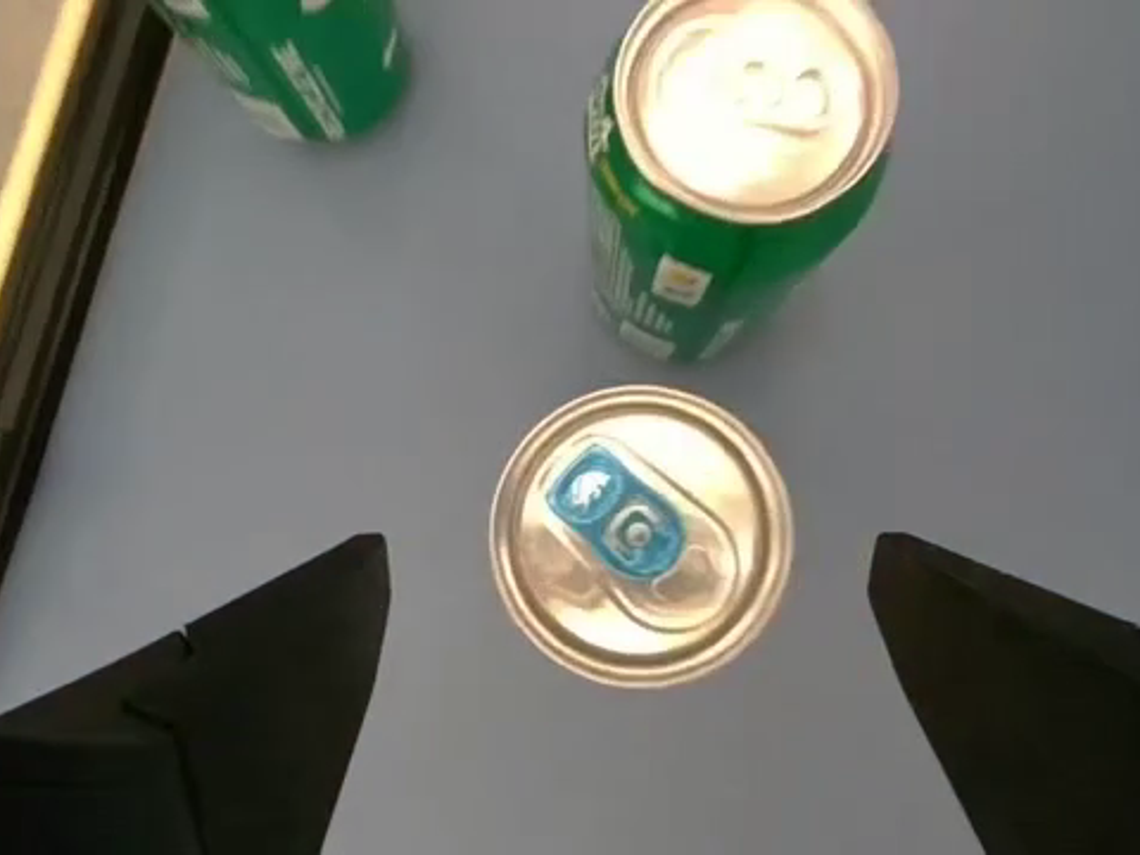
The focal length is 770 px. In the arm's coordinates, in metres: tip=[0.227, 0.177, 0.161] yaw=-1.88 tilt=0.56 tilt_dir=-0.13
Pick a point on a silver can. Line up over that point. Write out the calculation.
Silver can: at (640, 514)
Going straight down, the gripper lands at: (637, 572)
Error right in the image ≈ 0.001 m
Error up in the image ≈ 0.011 m
Image right, in the arm's axes = (cos(yaw), sin(yaw)) = (cos(-1.88), sin(-1.88)) = (-0.304, -0.953)
Image up, in the arm's axes = (-sin(yaw), cos(yaw)) = (0.953, -0.304)
Move = error right × image right + error up × image up = 0.001 × (-0.304, -0.953) + 0.011 × (0.953, -0.304) = (0.010, -0.004) m
Goal = tip + move = (0.227, 0.177) + (0.010, -0.004) = (0.237, 0.173) m
Distance to move = √(0.010² + (-0.004)²) = 0.011 m
Lined up to begin with (within 0.02 m)? 0.011 < 0.02, so yes
